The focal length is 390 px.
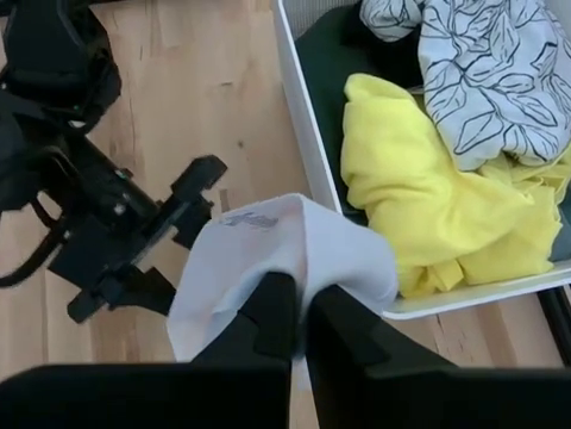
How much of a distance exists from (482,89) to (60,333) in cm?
49.8

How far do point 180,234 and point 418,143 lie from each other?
8.17 inches

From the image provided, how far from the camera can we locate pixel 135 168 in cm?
49.2

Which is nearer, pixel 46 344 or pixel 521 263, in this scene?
pixel 521 263

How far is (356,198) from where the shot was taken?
359mm

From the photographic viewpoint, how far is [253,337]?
0.065 metres

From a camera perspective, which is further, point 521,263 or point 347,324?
point 521,263

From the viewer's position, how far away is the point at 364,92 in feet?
1.185

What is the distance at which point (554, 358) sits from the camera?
0.466 meters

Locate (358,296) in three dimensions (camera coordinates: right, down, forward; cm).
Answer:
(2.0, 2.2, 10.5)

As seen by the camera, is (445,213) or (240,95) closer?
(445,213)

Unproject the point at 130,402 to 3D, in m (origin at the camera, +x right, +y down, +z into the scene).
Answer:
(-0.014, 0.017, 0.034)

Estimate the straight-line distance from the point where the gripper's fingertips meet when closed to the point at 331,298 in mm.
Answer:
26

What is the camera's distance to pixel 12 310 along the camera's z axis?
427 mm

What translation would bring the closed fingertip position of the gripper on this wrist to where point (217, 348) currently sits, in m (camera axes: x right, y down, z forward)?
(-0.014, 0.002, -0.049)

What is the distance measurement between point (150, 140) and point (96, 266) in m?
0.274

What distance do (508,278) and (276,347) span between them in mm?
313

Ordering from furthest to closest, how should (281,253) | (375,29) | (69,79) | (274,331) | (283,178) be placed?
(283,178) > (375,29) > (69,79) > (281,253) > (274,331)

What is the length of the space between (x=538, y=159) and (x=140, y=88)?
473 mm

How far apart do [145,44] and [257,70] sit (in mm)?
170

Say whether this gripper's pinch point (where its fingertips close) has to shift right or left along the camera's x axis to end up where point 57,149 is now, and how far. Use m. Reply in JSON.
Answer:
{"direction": "left", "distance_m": 0.162}

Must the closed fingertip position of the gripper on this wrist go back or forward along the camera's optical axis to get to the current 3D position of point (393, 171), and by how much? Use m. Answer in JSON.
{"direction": "forward", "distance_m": 0.217}

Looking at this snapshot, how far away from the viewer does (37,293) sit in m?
0.435

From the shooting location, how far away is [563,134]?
332mm

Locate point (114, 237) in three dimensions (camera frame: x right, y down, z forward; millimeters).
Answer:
(-125, 17, 271)

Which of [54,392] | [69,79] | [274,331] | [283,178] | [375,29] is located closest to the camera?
[54,392]

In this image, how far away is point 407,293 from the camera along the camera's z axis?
0.340m
